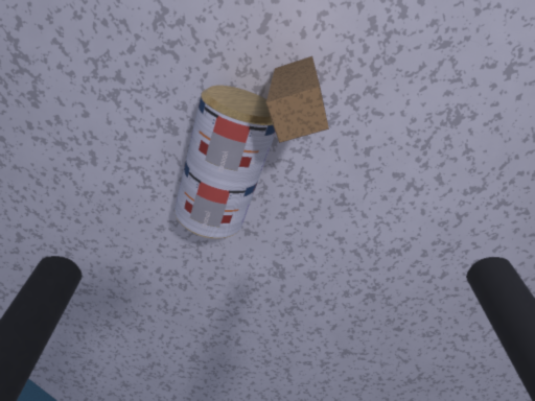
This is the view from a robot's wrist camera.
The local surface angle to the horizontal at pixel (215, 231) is 19 degrees.
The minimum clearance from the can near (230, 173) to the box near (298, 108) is 5 millimetres.
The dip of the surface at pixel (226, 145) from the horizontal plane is 2 degrees.
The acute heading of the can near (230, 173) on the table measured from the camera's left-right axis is 72 degrees.
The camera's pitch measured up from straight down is 31 degrees.
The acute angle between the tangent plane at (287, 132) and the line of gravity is 90 degrees.
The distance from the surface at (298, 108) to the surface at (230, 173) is 92 millimetres.
